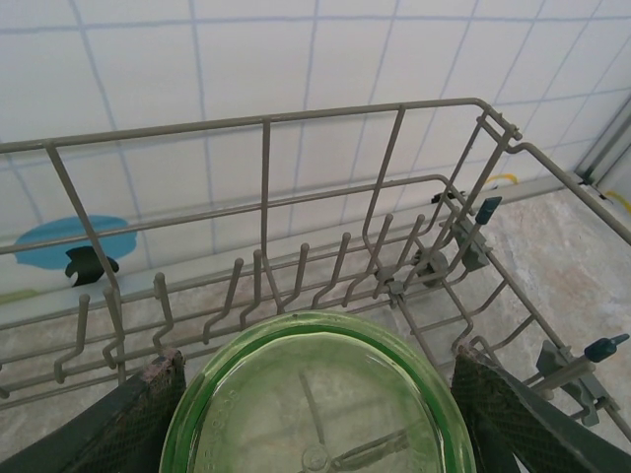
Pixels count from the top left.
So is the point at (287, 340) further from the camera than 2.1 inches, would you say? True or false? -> True.
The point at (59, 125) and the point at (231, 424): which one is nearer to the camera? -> The point at (231, 424).
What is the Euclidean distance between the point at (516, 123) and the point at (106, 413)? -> 18.5 inches.
